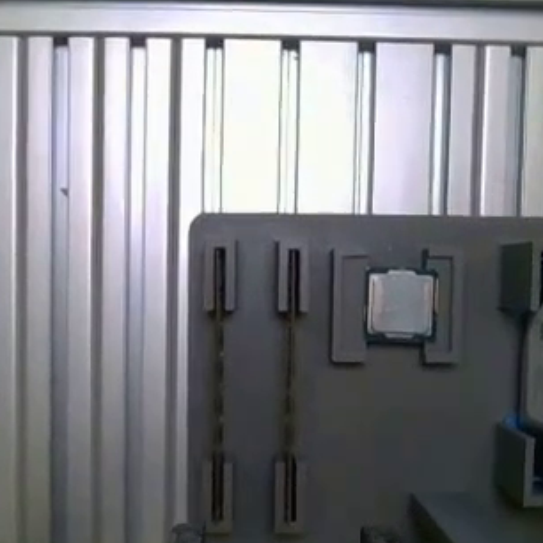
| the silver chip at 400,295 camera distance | 34.7 cm |
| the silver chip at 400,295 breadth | 3.3 cm |
